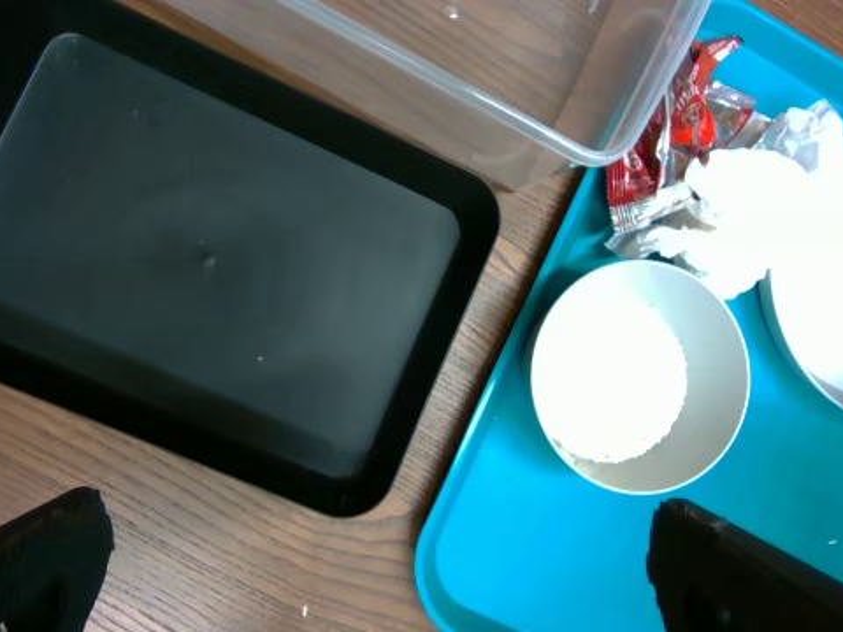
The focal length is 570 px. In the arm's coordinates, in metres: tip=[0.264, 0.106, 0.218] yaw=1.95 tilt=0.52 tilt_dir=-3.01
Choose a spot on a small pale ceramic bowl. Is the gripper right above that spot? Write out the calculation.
Small pale ceramic bowl: at (650, 281)
Going straight down, the gripper lands at: (322, 397)
Offset right in the image ≈ 0.177 m
Offset up in the image ≈ 0.066 m
Image right, in the arm's axes = (cos(yaw), sin(yaw)) = (cos(1.95), sin(1.95)) = (-0.370, 0.929)
Image up, in the arm's axes = (-sin(yaw), cos(yaw)) = (-0.929, -0.370)
Move = offset right × image right + offset up × image up = 0.177 × (-0.370, 0.929) + 0.066 × (-0.929, -0.370) = (-0.127, 0.140) m
New position = tip + move = (0.264, 0.106) + (-0.127, 0.140) = (0.137, 0.246) m
Length of the move = √((-0.127)² + 0.140²) = 0.189 m
Lined up (within 0.02 m)? 0.189 ≥ 0.02, so no
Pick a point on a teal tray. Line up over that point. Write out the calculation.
Teal tray: at (822, 481)
Going straight down, the gripper lands at: (322, 397)
Offset right in the image ≈ 0.313 m
Offset up in the image ≈ -0.053 m
Image right, in the arm's axes = (cos(yaw), sin(yaw)) = (cos(1.95), sin(1.95)) = (-0.370, 0.929)
Image up, in the arm's axes = (-sin(yaw), cos(yaw)) = (-0.929, -0.370)
Move = offset right × image right + offset up × image up = 0.313 × (-0.370, 0.929) + (-0.053) × (-0.929, -0.370) = (-0.067, 0.310) m
New position = tip + move = (0.264, 0.106) + (-0.067, 0.310) = (0.197, 0.416) m
Length of the move = √((-0.067)² + 0.310²) = 0.317 m
Lined up before moving (within 0.02 m)? 0.317 ≥ 0.02, so no
